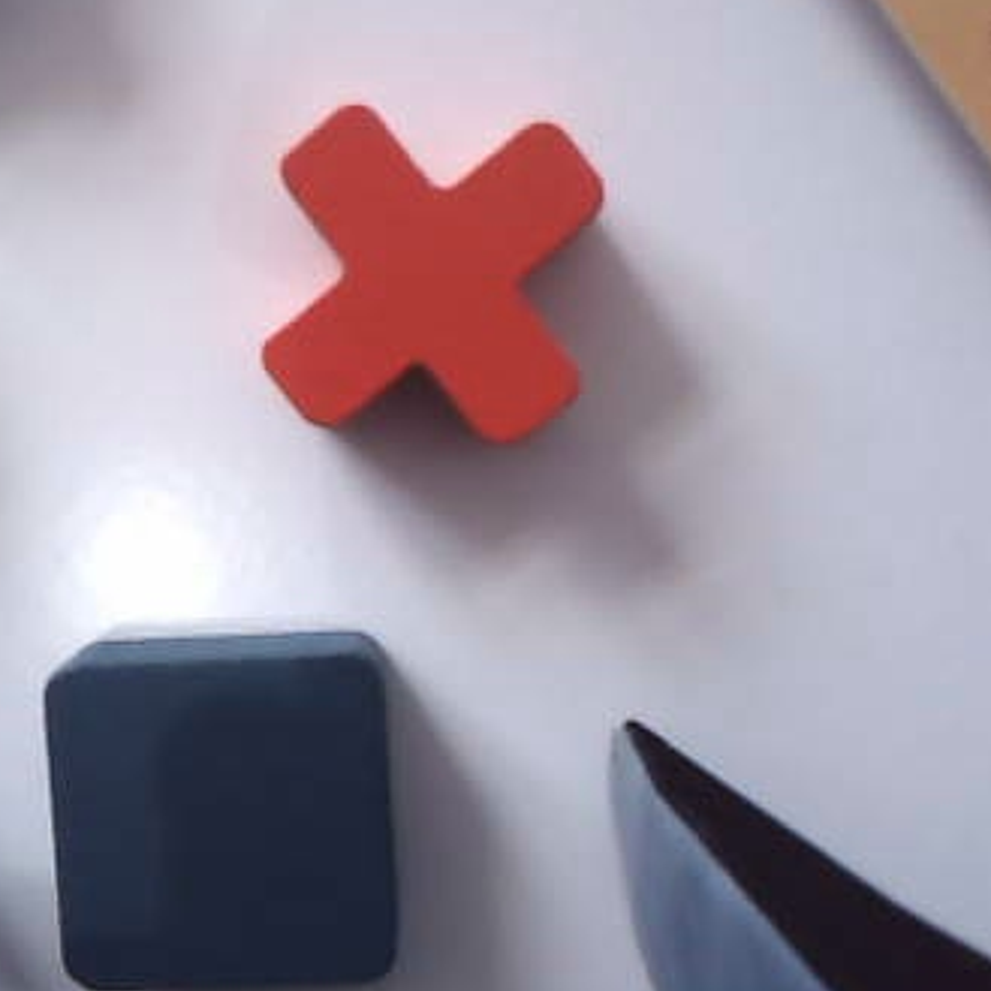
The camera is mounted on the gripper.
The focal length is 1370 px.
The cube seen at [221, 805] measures 3 centimeters across.
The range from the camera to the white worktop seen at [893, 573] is 14 centimeters.
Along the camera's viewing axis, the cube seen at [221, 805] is 13 centimeters out.
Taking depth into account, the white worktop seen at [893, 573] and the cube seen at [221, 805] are 7 centimeters apart.
